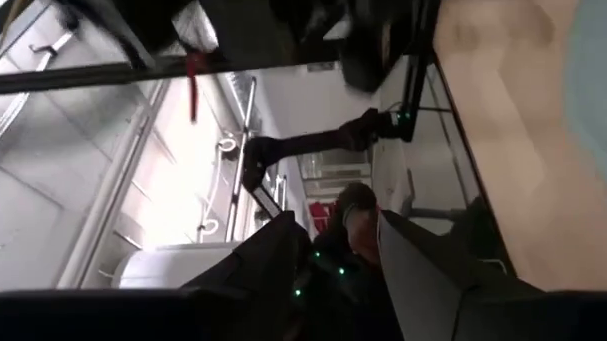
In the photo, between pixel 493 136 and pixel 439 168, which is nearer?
pixel 493 136

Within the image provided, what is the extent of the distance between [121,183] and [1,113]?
32.13 inches

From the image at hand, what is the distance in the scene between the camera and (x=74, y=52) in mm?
2276

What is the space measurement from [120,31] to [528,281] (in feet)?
1.314

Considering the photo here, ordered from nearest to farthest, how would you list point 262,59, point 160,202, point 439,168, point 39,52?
1. point 262,59
2. point 439,168
3. point 39,52
4. point 160,202

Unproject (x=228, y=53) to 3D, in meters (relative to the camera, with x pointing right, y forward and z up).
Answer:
(-0.035, 0.153, 0.055)

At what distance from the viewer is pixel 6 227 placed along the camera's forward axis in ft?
6.280

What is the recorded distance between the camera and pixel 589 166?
229mm

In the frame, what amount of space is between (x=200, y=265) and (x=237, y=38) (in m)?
2.601

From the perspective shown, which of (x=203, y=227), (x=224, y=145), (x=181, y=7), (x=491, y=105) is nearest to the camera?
(x=181, y=7)

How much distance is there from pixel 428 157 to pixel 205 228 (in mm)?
3365

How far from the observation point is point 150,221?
118.25 inches

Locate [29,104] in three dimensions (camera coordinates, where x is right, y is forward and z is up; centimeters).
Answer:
(-172.2, 204.8, 41.5)

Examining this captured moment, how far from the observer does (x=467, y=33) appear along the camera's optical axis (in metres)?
0.417

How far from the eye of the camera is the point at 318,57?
56.9 cm

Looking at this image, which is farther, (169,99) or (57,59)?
(169,99)

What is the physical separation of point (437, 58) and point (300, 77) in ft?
11.371

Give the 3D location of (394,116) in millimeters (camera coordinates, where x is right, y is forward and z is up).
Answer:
(210, 744, 125)

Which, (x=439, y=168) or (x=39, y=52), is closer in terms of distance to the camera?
(x=439, y=168)

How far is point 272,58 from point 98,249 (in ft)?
8.559

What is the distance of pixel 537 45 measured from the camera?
27.7 centimetres

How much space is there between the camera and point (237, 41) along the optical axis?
146mm

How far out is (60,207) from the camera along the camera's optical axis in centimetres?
221.9
